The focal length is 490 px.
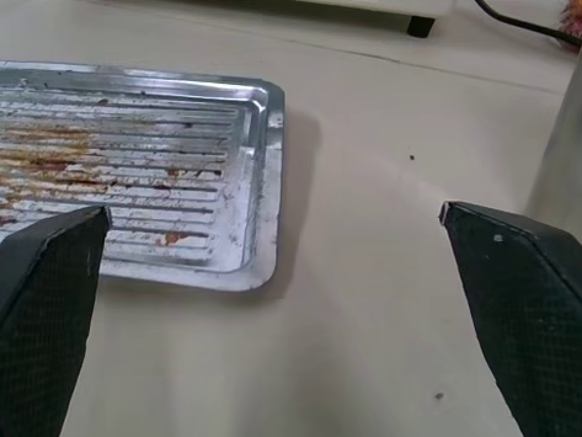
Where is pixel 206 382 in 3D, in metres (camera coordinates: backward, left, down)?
(-0.130, 0.023, 0.044)

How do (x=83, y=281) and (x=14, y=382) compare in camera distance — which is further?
(x=83, y=281)

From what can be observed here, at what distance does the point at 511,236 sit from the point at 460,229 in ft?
0.06

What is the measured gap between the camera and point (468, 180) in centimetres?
22.3

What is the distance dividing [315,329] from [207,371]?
0.117 feet

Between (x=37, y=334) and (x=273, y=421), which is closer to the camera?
(x=37, y=334)

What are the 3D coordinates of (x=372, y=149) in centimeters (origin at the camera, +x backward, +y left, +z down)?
(-24.0, -3.9, -3.4)

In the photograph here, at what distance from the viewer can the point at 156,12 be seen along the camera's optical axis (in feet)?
1.26

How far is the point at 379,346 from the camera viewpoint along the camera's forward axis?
5.83 inches

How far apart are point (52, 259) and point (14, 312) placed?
13mm

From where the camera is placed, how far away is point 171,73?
0.24 m

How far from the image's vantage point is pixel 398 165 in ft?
0.75

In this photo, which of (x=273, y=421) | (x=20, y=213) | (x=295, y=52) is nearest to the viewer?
(x=273, y=421)

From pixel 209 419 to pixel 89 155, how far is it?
13.1cm

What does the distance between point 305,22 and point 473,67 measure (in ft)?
0.45

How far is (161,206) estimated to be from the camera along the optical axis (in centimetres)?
18.2

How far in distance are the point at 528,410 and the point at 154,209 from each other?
14.0 centimetres

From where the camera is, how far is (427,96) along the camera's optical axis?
301 mm

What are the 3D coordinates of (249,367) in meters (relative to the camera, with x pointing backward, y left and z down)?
(-0.136, 0.012, 0.042)

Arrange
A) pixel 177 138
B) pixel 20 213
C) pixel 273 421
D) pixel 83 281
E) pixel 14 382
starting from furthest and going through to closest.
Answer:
1. pixel 177 138
2. pixel 20 213
3. pixel 273 421
4. pixel 83 281
5. pixel 14 382

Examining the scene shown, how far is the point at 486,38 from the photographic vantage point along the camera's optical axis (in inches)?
16.21

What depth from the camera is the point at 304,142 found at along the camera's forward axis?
241 mm

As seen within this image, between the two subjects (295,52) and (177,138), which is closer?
(177,138)
